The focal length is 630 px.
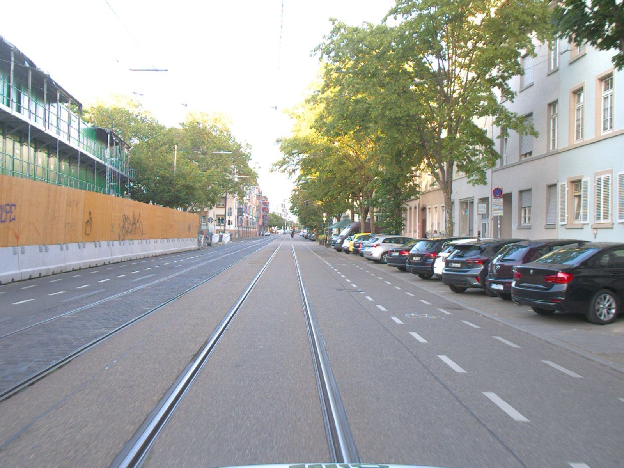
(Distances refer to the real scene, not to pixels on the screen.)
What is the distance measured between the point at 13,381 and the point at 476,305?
36.2ft

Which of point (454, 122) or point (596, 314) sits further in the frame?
point (454, 122)

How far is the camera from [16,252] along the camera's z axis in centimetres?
1911

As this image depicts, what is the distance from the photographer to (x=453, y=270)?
17.3 meters

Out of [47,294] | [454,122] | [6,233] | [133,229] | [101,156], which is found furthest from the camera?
[101,156]

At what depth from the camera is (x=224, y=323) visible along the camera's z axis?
35.7ft

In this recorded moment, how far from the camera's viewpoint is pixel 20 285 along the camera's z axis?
1900 cm

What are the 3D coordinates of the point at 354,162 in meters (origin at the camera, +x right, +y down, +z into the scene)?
(3.27, -5.28, 48.55)

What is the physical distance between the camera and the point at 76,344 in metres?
8.63

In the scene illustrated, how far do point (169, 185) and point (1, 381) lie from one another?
58.7 metres

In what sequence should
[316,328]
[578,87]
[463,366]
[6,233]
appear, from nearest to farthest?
[463,366] → [316,328] → [6,233] → [578,87]

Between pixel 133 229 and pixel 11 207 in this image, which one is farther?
pixel 133 229

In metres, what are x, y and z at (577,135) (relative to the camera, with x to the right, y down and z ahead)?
(10.32, -3.64, 24.55)

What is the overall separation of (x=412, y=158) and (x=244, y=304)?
16.7 meters

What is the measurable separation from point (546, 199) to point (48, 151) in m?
26.8

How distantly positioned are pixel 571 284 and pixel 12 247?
50.9 feet

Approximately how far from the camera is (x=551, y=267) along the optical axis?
475 inches

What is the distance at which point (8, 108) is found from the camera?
1157 inches

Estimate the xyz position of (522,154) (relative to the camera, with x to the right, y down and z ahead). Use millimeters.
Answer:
(9966, -3582, 29972)

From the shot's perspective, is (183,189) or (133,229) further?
(183,189)

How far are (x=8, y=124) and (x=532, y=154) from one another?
78.1ft

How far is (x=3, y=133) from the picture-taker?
28.7 m

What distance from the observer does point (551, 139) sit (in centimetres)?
2679
